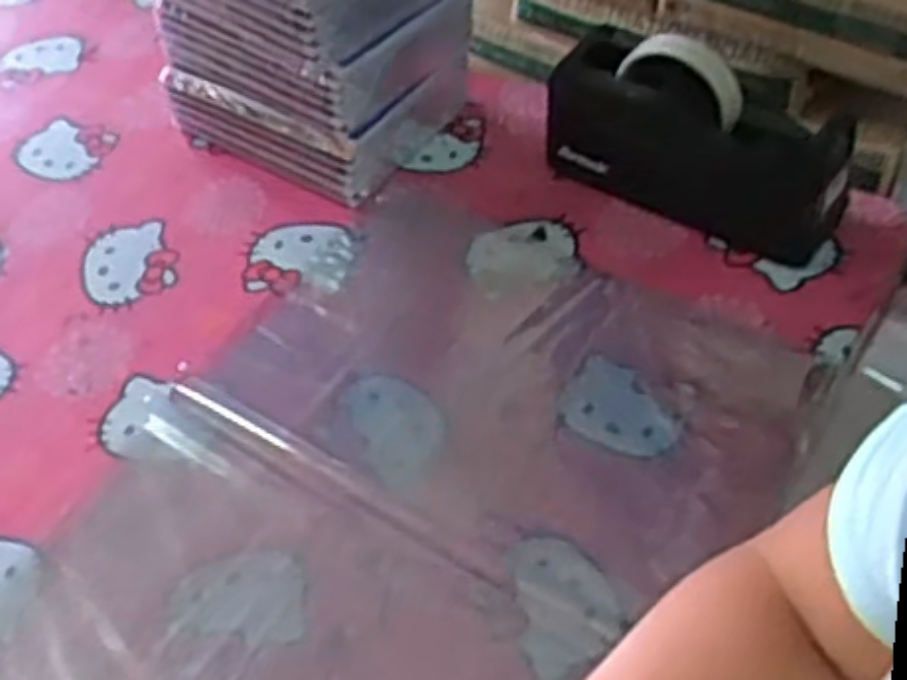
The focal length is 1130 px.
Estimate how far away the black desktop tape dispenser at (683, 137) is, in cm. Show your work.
Edge pixels: (549, 76), (847, 203)
Actual span ≈ 22.5 cm
Apparent span = √((847 - 549)² + (203 - 76)²) = 324 px
Depth = focal length · actual span / apparent span = 1130 · 22.5 / 324 = 78.5 cm
